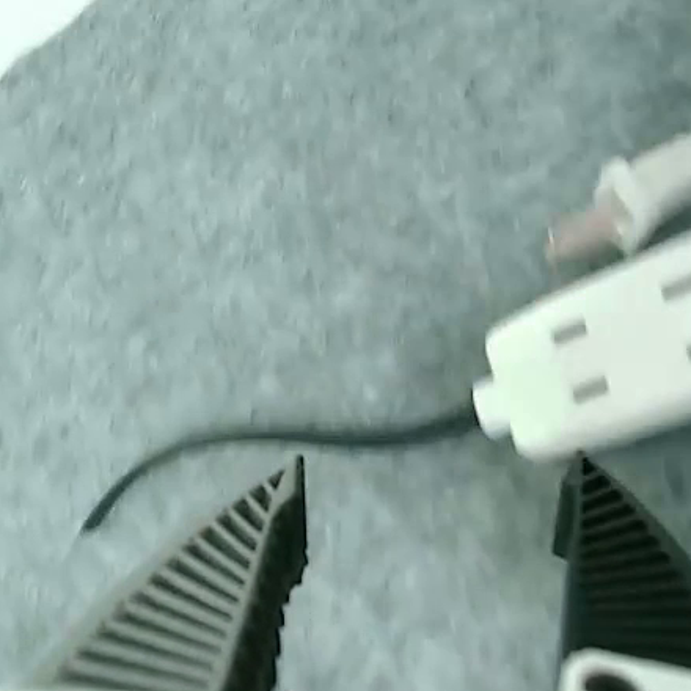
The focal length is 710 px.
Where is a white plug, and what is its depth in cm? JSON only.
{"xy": [652, 346], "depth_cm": 13.2}
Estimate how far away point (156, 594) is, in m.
0.091
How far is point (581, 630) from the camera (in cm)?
8.7
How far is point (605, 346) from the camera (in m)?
0.137
